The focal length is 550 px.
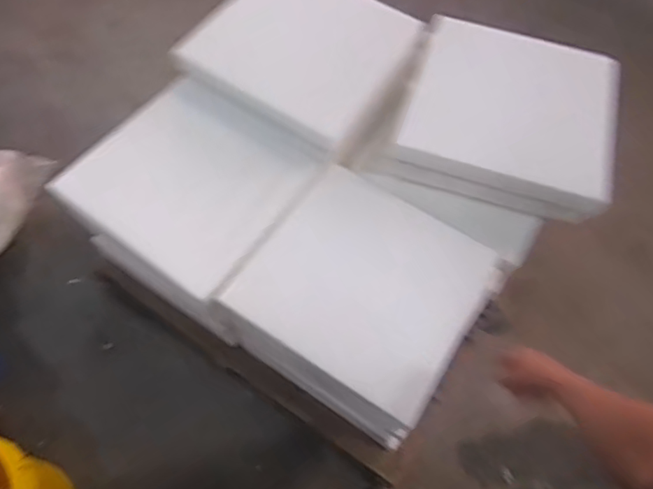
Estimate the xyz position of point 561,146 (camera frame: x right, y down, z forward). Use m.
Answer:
(0.561, -0.234, 1.311)

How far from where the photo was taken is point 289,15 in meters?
1.394

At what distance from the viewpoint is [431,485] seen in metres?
1.354

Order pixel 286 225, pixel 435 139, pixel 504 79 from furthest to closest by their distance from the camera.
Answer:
pixel 435 139 → pixel 504 79 → pixel 286 225

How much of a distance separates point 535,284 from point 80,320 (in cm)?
128.9

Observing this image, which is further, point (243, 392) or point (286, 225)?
point (243, 392)

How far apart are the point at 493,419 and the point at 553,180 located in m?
0.619

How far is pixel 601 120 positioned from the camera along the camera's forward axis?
4.084ft

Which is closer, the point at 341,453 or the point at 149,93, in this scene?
the point at 341,453

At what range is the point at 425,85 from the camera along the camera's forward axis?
4.649 ft

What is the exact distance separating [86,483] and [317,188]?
86.9 cm

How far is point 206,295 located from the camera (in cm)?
111.1

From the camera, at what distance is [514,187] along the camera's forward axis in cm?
122.1

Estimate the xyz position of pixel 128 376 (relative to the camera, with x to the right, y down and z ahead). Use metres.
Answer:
(-0.480, 0.322, 1.337)

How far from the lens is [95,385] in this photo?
1.355m

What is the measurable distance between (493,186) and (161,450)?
990mm

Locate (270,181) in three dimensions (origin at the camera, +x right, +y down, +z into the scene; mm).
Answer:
(-124, -141, 1224)

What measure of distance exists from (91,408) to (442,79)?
1187 mm

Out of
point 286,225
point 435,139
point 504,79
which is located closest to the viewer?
point 286,225

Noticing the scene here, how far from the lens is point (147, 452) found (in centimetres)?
129.4

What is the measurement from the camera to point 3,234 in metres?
1.531

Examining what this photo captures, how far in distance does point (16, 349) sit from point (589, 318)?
159.3 cm
